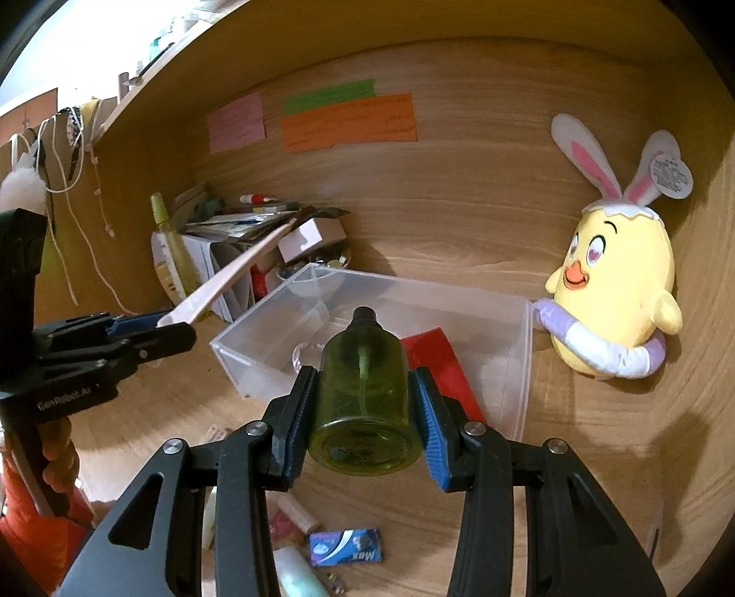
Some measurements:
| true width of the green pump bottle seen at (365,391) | 3.3cm. |
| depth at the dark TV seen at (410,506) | Not in the image. |
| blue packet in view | YES. |
